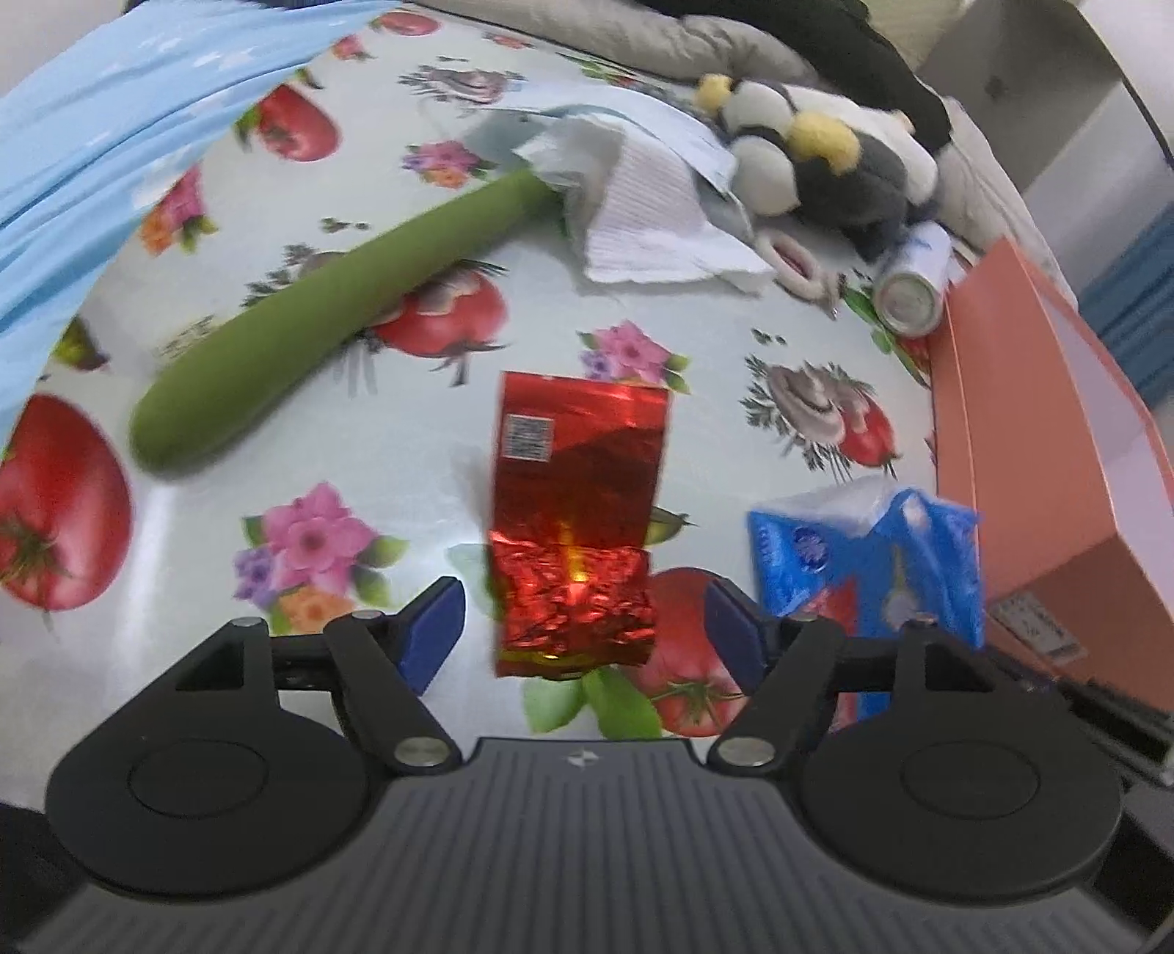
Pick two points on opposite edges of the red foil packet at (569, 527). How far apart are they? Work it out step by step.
Actual span ~ 4.5 cm
Opposite edges: (492, 522), (645, 532)
Span in pixels = sqrt((645 - 492)**2 + (532 - 522)**2) = 153 px
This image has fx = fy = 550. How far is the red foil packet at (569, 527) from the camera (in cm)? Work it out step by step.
Depth = focal length * actual span / span in pixels = 550 * 4.5 / 153 = 16.2 cm
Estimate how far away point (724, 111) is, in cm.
33.2
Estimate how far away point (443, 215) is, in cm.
23.5
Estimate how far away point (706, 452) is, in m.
0.252
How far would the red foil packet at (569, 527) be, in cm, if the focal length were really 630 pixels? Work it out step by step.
Depth = focal length * actual span / span in pixels = 630 * 4.5 / 153 = 18.5 cm
